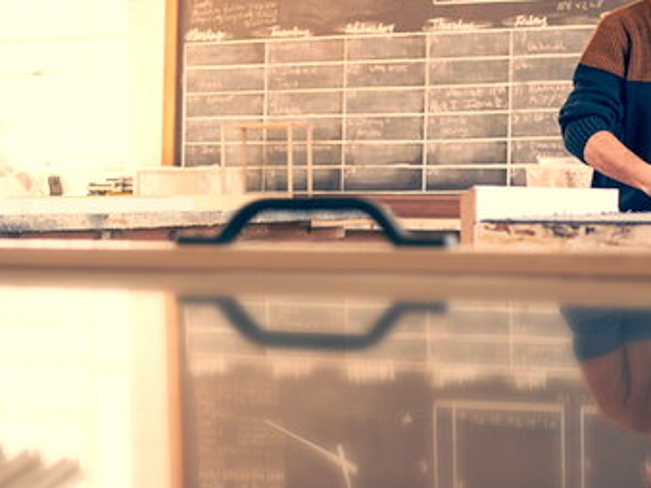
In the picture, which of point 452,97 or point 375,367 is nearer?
point 375,367

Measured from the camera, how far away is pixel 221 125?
4747 mm

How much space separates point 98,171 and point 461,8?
2.41 meters

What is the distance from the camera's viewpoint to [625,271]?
0.67 m

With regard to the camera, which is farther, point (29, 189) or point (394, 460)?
point (29, 189)

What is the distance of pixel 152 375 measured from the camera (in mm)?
367

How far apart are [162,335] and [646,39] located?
190 cm

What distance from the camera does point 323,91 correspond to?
4581 mm

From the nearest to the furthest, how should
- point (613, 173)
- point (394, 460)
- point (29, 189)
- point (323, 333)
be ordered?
point (394, 460) < point (323, 333) < point (613, 173) < point (29, 189)

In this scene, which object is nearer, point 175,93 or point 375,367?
point 375,367

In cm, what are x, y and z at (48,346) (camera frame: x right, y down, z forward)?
(-12, 5, 44)

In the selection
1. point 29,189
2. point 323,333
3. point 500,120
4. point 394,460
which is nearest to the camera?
point 394,460

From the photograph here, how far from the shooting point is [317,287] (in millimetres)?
702

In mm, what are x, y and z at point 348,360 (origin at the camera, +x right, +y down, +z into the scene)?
(9, 46, 391)

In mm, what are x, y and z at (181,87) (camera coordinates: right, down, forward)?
(-701, -762, 4819)

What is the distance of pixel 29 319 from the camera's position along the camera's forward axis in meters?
0.53

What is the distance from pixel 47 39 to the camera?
5772 mm

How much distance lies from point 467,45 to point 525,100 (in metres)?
0.36

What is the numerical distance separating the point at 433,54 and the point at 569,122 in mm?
2405

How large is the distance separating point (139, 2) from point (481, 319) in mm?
4677

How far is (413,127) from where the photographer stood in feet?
14.5

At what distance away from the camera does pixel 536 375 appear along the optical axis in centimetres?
35

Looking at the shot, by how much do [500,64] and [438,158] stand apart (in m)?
0.49
